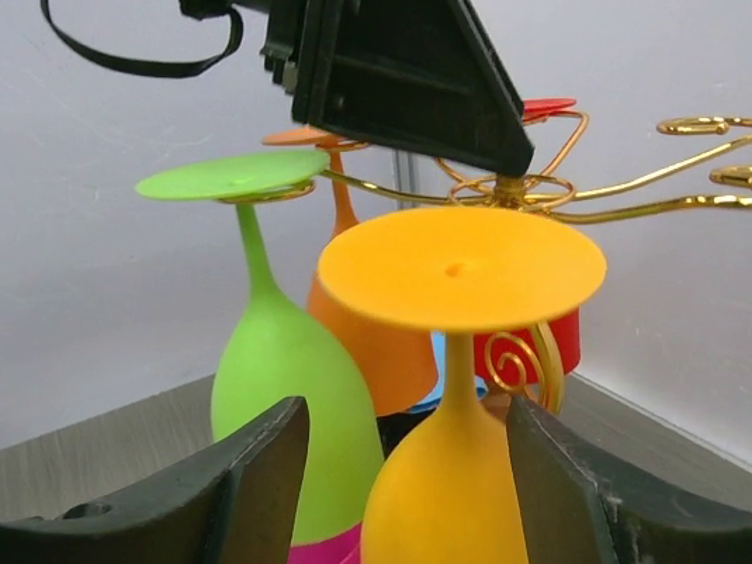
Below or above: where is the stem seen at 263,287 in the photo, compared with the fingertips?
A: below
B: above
B

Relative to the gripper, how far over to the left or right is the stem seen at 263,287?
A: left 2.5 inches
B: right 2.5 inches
A

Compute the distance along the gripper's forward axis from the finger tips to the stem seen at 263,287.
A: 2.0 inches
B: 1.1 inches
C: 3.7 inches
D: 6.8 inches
C

